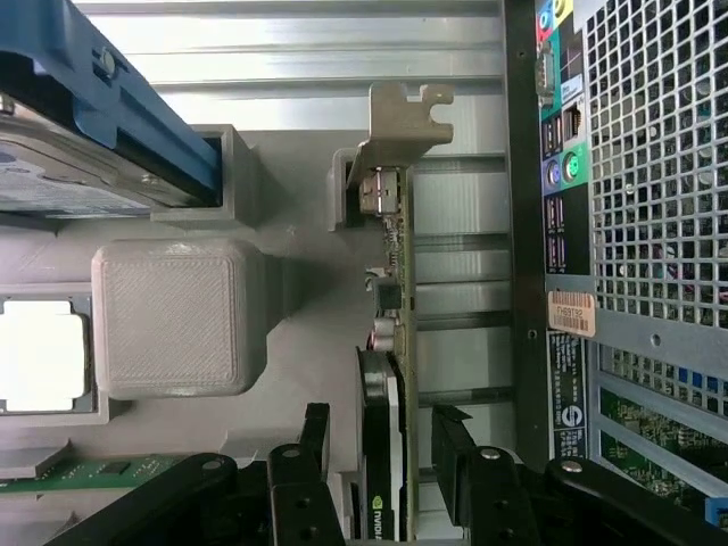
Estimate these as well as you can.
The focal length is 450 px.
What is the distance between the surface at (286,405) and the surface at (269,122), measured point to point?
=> Around 14.1 cm.
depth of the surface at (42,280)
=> Around 20.8 cm.
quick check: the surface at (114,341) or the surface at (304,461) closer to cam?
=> The surface at (114,341).
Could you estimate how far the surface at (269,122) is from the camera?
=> Around 22.2 cm.
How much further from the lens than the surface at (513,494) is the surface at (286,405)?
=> Around 13.5 cm.
